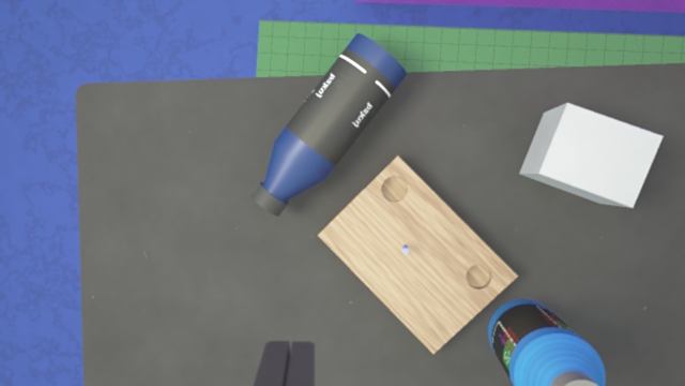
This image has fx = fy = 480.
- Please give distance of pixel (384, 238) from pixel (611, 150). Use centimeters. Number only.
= 18.2
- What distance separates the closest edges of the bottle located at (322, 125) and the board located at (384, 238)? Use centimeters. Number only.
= 2.9
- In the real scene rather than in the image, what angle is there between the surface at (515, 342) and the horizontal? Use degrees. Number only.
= 90
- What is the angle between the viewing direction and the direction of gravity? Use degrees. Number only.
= 7
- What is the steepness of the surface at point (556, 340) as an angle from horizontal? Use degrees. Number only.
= 57
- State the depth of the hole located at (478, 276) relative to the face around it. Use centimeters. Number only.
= 0.8
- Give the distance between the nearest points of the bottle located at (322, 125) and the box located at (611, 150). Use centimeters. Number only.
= 11.8
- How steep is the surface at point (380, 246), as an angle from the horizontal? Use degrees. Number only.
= 0
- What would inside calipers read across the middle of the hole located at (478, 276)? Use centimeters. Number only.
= 2.1
